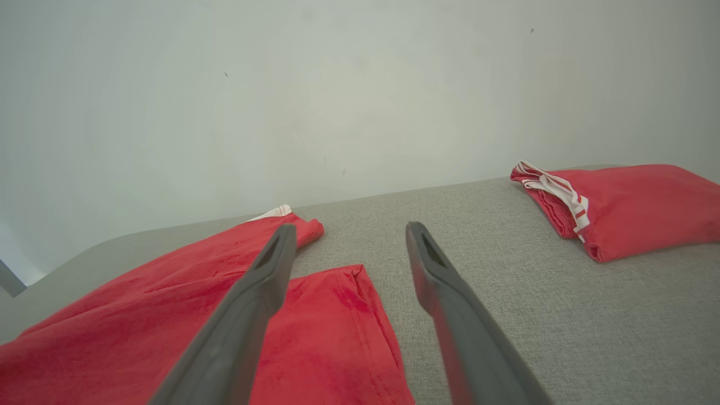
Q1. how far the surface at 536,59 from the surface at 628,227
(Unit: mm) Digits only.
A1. 395

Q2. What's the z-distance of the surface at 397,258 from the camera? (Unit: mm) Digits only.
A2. 290

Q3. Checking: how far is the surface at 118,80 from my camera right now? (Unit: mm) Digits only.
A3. 578

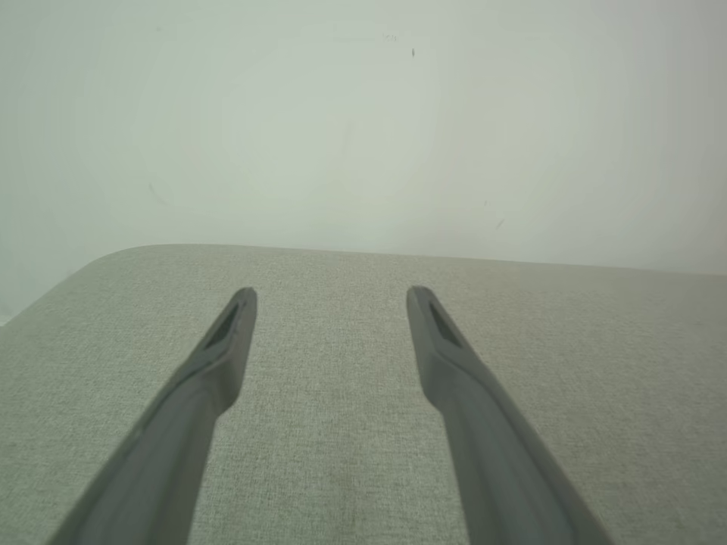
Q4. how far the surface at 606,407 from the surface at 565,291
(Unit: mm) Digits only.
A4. 180

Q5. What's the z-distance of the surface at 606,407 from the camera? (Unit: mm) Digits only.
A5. 265

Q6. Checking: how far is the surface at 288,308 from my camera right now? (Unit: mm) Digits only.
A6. 337

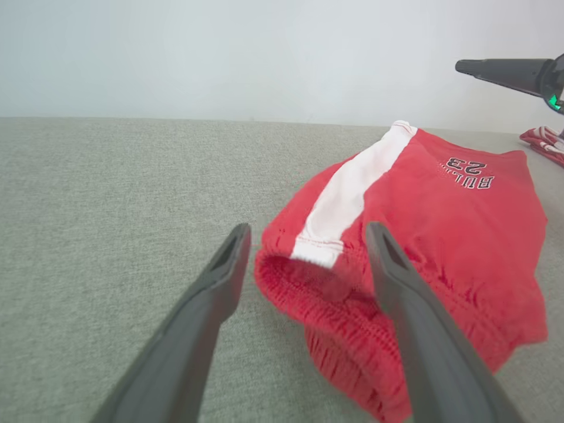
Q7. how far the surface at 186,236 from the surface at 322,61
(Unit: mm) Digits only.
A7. 411

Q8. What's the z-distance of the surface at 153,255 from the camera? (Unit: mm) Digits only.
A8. 165

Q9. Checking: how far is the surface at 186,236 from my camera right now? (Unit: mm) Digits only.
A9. 179

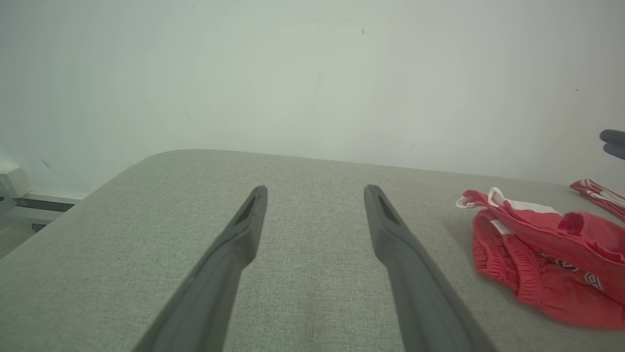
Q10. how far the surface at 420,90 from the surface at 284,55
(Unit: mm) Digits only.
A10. 335

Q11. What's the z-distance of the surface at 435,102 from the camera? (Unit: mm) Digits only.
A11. 585

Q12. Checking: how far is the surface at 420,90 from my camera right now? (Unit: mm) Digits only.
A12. 572

